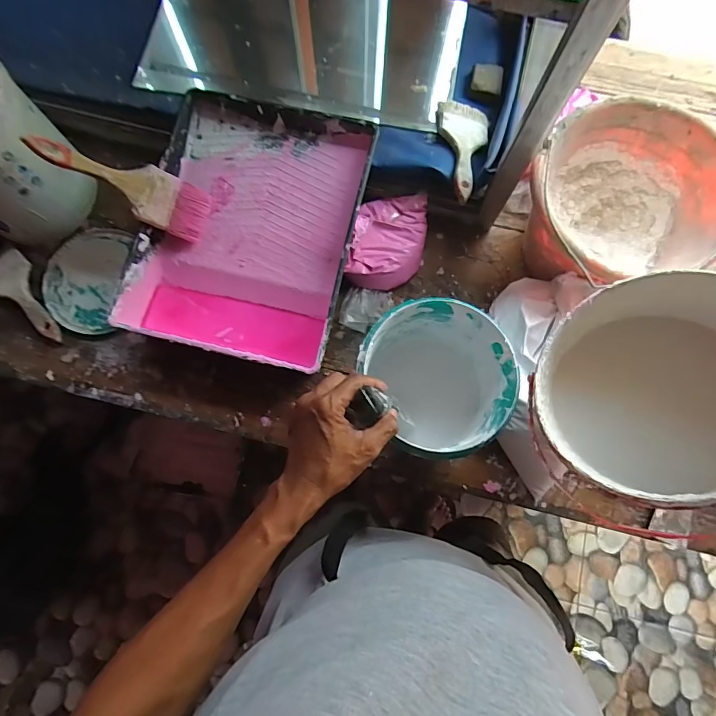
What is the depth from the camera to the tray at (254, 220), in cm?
60.2
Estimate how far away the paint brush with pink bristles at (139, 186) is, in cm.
54.3
